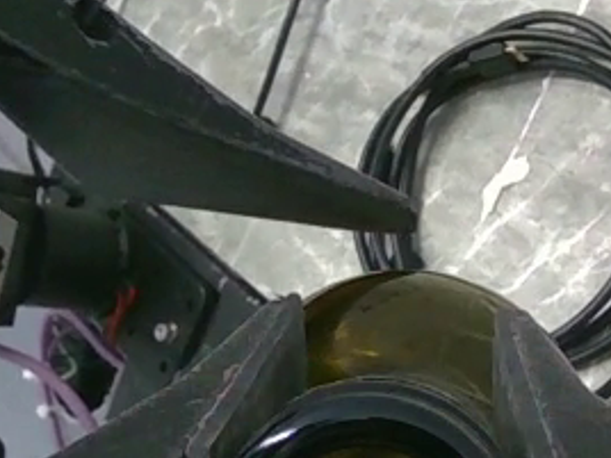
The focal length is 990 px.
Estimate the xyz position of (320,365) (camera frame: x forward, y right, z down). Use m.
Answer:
(0.169, 0.003, 0.023)

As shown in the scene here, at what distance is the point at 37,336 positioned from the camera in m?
0.698

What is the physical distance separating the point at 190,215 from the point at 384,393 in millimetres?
515

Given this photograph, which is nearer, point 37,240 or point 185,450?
point 185,450

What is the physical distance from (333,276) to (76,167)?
0.307m

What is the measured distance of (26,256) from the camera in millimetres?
581

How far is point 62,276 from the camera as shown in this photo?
1.949 ft

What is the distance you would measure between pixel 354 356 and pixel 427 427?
0.247 feet

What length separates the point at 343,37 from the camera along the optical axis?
0.532 metres

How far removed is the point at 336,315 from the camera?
17.8 centimetres

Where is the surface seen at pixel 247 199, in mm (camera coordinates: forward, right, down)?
(216, -12, -7)

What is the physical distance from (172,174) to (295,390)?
0.080 metres

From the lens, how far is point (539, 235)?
1.398 ft

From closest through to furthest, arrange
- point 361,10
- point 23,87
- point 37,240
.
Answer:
point 23,87, point 361,10, point 37,240

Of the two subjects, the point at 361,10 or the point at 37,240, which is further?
the point at 37,240

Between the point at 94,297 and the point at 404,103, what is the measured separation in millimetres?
246

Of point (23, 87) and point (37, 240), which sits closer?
point (23, 87)

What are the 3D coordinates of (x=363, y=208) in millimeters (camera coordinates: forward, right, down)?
(211, 13, -4)

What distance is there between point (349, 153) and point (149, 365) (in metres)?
0.185

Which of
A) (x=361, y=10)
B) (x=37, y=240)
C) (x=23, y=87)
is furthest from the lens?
(x=37, y=240)

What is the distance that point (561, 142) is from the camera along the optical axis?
1.391ft

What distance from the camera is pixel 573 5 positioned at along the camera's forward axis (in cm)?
42.9

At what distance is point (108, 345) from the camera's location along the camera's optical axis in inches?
24.89
